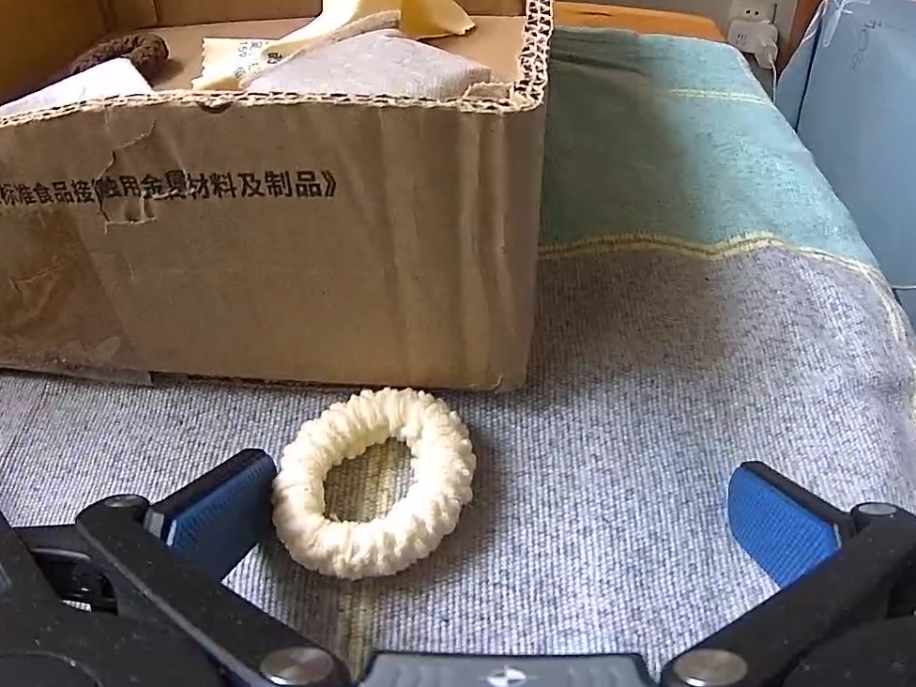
Q1. Answer up or down. In the frame, which way is the cream scrunchie from the cardboard box seen at column 235, row 236?
A1. down

Q2. Is the cream scrunchie broader than 0.79 inches?
A2. yep

Q3. If the camera stays put, does the cardboard box seen at column 235, row 236 need to go right or left to end up horizontally centred?
A3. right

